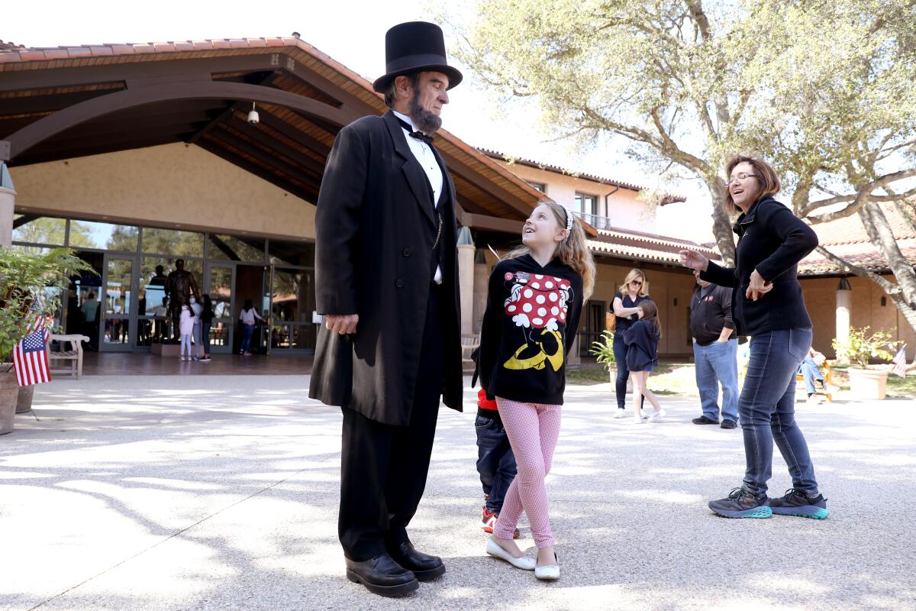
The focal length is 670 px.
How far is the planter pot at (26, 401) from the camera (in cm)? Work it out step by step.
Edges: (26, 386), (23, 413)
Actual size ≈ 23.8 cm
Size in the image = √((26 - 23)² + (413 - 386)²) = 27 px
Distance from the camera = focal length × actual size / size in the image = 670 × 23.8 / 27 = 590.6 cm
